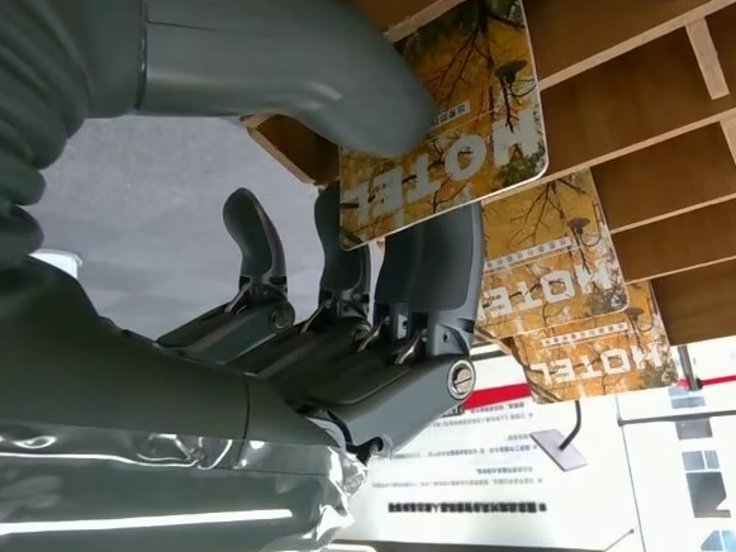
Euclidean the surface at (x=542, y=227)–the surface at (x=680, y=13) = 6.2 cm
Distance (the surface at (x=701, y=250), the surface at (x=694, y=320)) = 3.0 cm
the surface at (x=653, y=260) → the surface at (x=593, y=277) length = 2.2 cm
